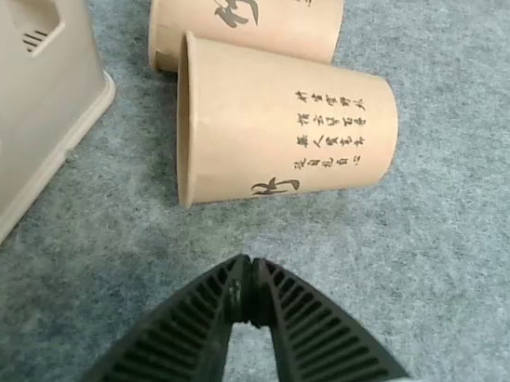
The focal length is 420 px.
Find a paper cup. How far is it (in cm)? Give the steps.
Pixel: (251, 5)
Edge pixels: (150, 17), (342, 17)
Apparent size = 342 − 150 = 192 px
Physical size ≈ 9.2 cm
Distance = focal length × physical size ÷ apparent size = 420 × 9.2 ÷ 192 = 20.1 cm
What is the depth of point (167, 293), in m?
0.17
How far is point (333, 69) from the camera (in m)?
0.18
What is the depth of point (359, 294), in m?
0.19
